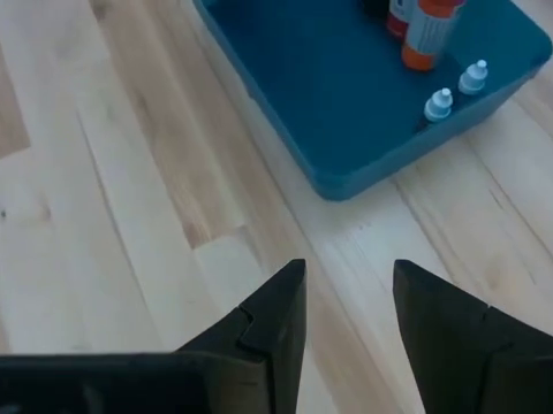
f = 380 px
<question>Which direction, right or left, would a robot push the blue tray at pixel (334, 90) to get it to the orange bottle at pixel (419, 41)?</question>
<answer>Right</answer>
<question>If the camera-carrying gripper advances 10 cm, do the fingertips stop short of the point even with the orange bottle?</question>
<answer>Yes</answer>
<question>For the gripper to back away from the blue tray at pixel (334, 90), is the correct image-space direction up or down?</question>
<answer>Down</answer>
